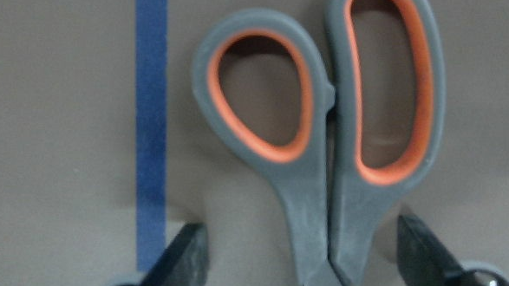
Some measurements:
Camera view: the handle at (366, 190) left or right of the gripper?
right
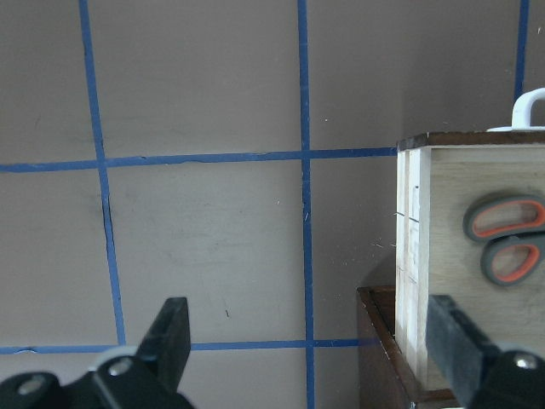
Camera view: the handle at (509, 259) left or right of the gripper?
right
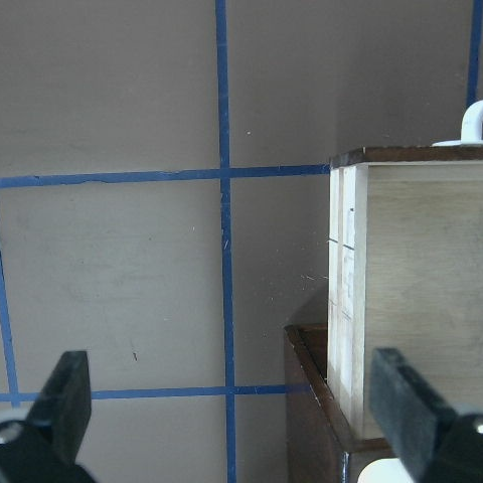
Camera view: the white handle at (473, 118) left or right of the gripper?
right
